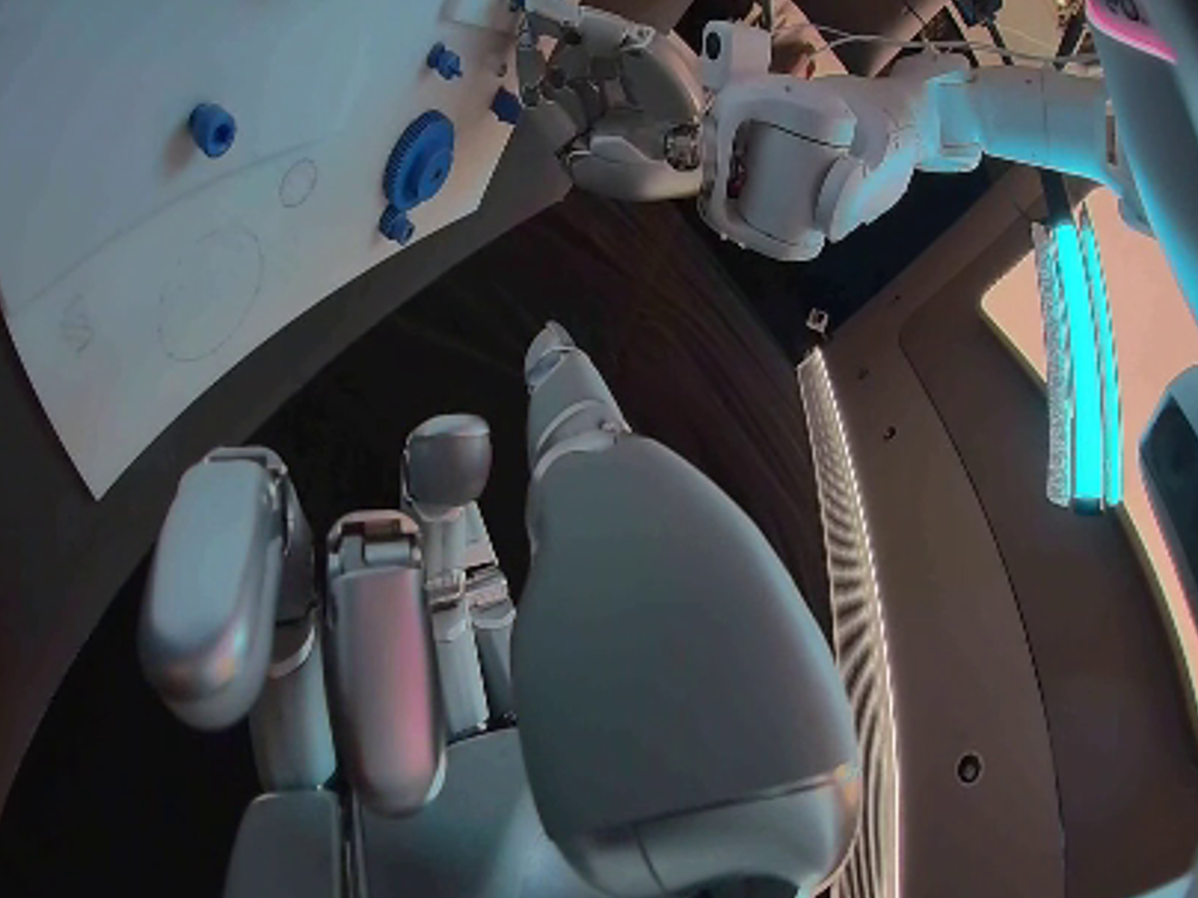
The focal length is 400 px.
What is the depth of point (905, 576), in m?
1.24
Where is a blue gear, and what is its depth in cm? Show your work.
Location: (419, 158)
Edge pixels: (404, 209), (436, 114)
Apparent span = sqrt((436 - 404)^2 + (209 - 114)^2) = 100 px
True span ≈ 5.6 cm
Distance = focal length * true span / apparent span = 400 * 5.6 / 100 = 22.4 cm
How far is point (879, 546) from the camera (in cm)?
141.9
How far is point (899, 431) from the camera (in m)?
1.59
